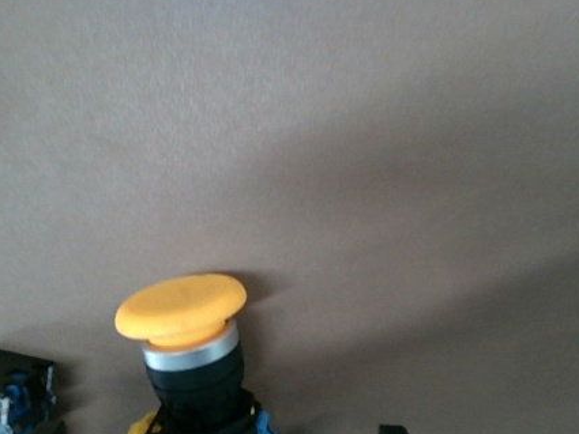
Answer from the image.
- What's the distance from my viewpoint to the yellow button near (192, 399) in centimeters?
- 15 centimetres.
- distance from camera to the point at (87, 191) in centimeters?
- 17 centimetres.
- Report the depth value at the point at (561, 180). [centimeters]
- 15 centimetres.
